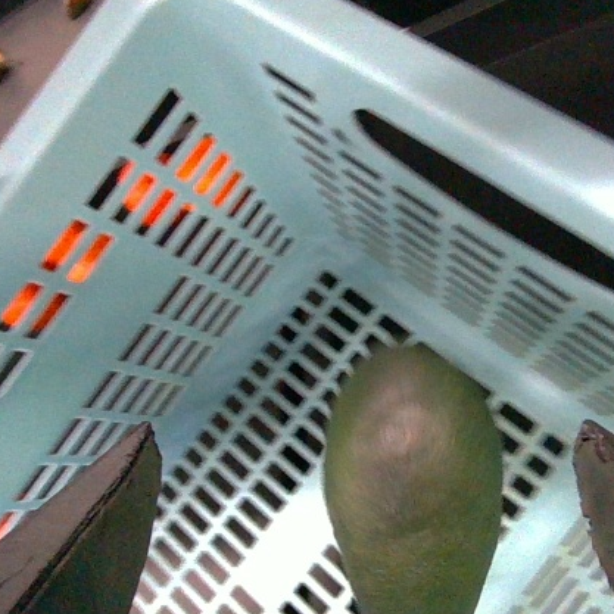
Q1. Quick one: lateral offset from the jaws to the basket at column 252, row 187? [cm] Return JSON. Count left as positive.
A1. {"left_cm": 3.5}

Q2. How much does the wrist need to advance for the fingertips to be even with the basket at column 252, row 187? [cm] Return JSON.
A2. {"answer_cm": 21.2}

